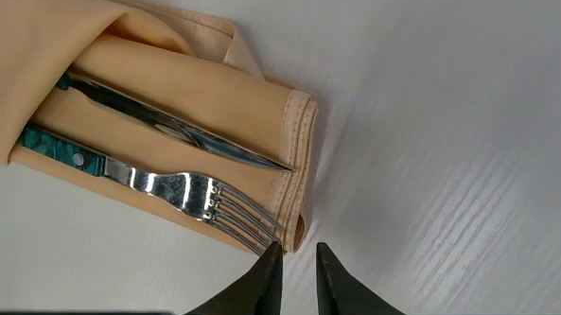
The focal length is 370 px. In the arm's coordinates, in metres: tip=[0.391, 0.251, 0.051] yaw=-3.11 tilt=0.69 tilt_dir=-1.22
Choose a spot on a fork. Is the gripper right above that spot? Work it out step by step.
Fork: at (180, 187)
Where the gripper would land: (312, 233)
Error right in the picture ≈ -0.065 m
Error up in the picture ≈ 0.018 m
Picture right, in the arm's axes = (cos(yaw), sin(yaw)) = (cos(-3.11), sin(-3.11)) = (-1.000, -0.032)
Picture up, in the arm's axes = (-sin(yaw), cos(yaw)) = (0.032, -1.000)
Move = error right × picture right + error up × picture up = -0.065 × (-1.000, -0.032) + 0.018 × (0.032, -1.000) = (0.066, -0.016) m
New position = tip + move = (0.391, 0.251) + (0.066, -0.016) = (0.457, 0.235) m
Distance to move = √(0.066² + (-0.016)²) = 0.068 m
Lined up (within 0.02 m)? 0.068 ≥ 0.02, so no
